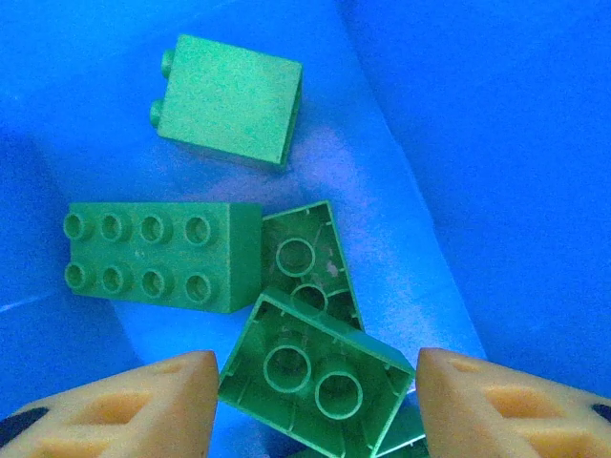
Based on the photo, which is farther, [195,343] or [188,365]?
[195,343]

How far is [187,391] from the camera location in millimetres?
74

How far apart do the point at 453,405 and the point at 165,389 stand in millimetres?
54

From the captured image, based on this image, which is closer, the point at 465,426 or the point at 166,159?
the point at 465,426

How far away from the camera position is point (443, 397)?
0.245ft

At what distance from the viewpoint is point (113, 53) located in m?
0.133

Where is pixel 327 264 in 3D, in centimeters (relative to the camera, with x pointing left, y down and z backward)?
(-0.6, 1.2, -13.0)

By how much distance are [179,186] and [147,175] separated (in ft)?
0.042

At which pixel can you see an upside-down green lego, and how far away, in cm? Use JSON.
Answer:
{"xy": [320, 378], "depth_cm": 10.0}

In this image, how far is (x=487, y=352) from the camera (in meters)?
0.145

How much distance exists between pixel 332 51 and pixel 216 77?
52 millimetres

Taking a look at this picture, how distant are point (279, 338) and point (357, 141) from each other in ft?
0.256

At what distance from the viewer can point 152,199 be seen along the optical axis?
0.140 metres

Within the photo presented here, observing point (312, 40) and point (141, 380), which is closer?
point (141, 380)

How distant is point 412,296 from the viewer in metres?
0.146

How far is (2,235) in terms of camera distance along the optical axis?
0.105 metres

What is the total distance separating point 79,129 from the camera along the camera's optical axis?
136mm

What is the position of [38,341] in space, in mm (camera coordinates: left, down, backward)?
(76, 31, -103)
